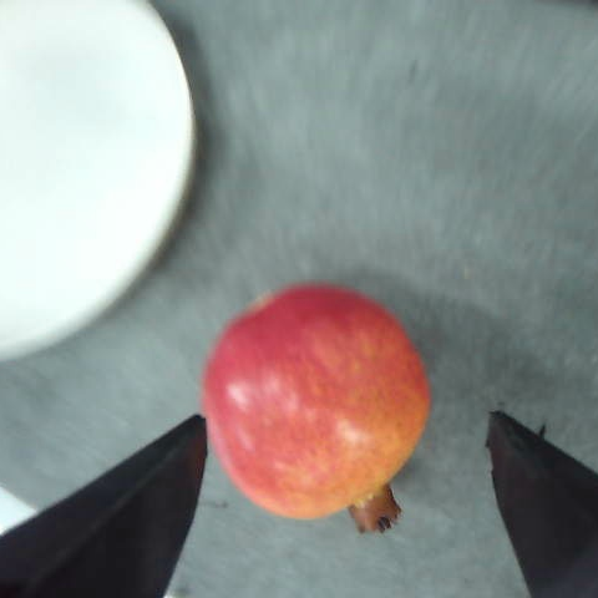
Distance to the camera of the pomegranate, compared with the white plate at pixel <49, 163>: closer.
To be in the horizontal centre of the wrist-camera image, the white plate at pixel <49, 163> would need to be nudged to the right.
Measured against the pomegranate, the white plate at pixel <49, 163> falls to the left in the image.
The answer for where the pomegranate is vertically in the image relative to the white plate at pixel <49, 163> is down.
